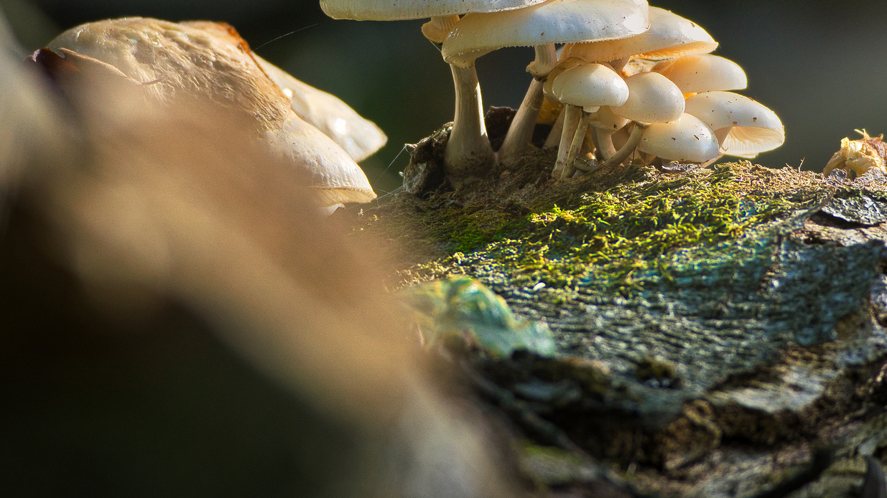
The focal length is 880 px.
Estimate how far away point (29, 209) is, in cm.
6.9
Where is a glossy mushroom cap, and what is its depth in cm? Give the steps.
Location: (223, 85)
Endpoints: (81, 25), (374, 195)
Span in the image = √((374 - 81)² + (195 - 25)²) = 339 px
Physical span ≈ 6.1 cm
Distance from the camera = focal length · physical span / span in the image = 880 · 6.1 / 339 = 15.8 cm
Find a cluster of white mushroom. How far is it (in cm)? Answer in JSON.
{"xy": [579, 80], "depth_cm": 14.0}
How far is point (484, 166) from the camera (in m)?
0.17
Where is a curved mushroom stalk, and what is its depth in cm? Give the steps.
Location: (528, 106)
Endpoints: (508, 163), (551, 44)
Span in the image = √((551 - 508)² + (163 - 44)²) = 127 px
Physical span ≈ 2.5 cm
Distance from the camera = focal length · physical span / span in the image = 880 · 2.5 / 127 = 17.3 cm
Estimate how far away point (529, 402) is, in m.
0.09
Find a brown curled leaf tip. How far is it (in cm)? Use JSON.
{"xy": [872, 158], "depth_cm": 15.9}
